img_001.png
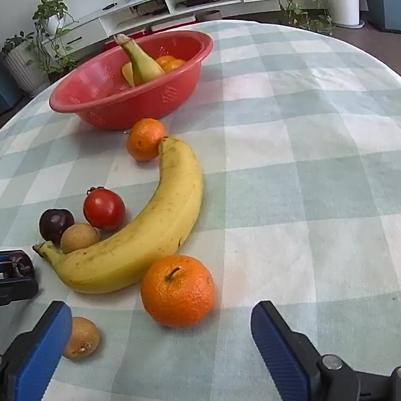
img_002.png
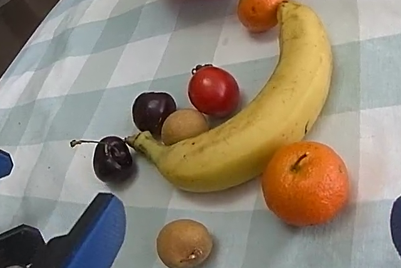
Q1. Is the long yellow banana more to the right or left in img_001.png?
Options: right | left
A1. left

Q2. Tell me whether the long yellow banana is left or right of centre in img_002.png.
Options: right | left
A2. right

